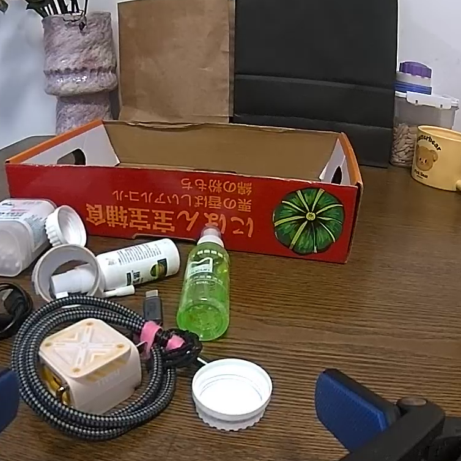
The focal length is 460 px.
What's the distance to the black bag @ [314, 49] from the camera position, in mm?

~608 mm

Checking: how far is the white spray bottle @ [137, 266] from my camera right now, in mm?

~331 mm

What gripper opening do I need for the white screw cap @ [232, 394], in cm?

~4.1 cm

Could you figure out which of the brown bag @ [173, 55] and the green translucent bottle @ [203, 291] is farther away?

the brown bag

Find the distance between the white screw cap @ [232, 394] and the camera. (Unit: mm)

~222 mm

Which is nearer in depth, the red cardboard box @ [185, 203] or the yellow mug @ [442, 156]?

the red cardboard box

